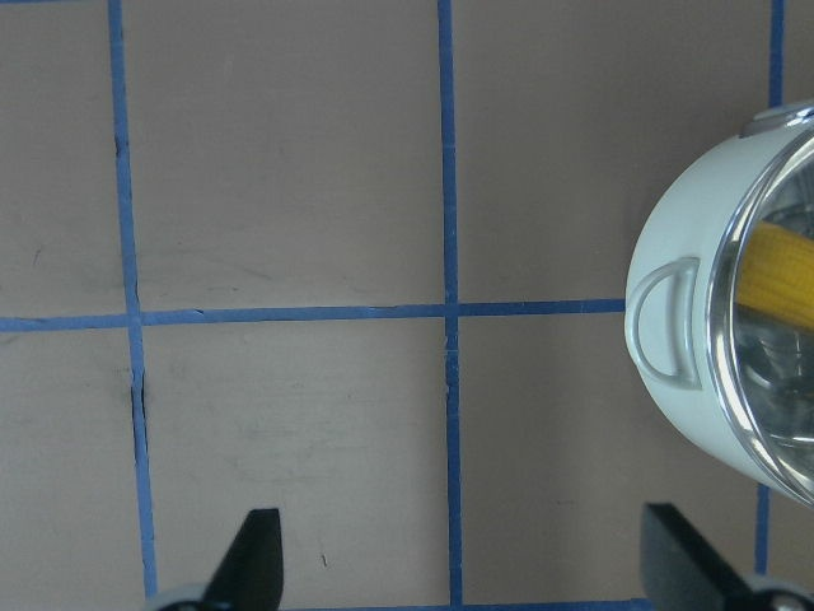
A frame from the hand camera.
How far forward along the approach axis does the yellow corn sit relative to the gripper's fingertips in mm? A rough figure will do. Format: JSON
Answer: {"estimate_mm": 194}
How much should the claw move across and up or down to aim at the yellow corn in mm? A rough figure will do. Format: JSON Count right and down as positive.
Answer: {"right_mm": 205, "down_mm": -50}
